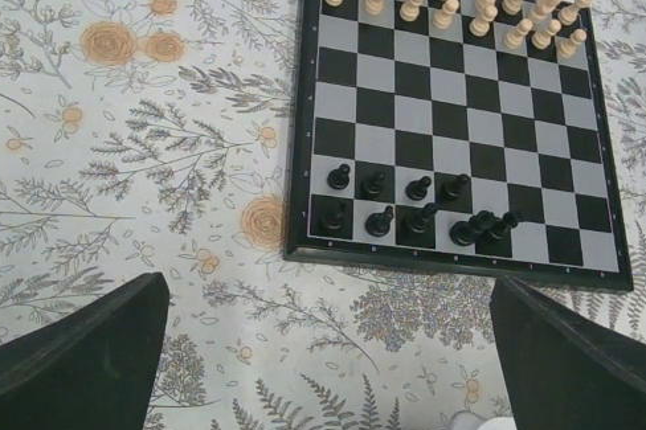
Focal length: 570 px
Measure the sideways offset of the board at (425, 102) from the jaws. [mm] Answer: Looks like 70 millimeters to the right.
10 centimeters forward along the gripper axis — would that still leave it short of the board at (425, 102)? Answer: yep
